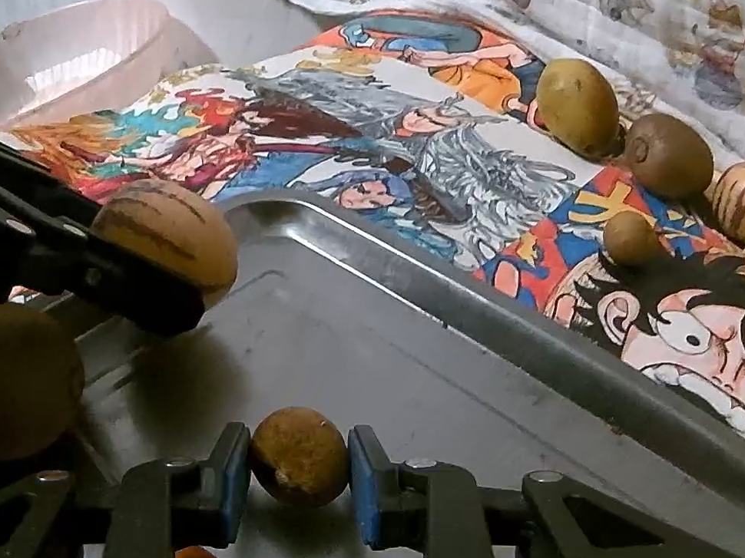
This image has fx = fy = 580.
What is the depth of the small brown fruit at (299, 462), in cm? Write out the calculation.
Real size ≈ 2.5 cm
Endpoints: (299, 407), (299, 507)
Size in the image = 507 - 407 = 100 px
Distance from the camera = focal length × real size / size in the image = 580 × 2.5 / 100 = 14.5 cm
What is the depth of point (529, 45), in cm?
40.4
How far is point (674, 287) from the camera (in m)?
0.24
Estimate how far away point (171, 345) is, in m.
0.22
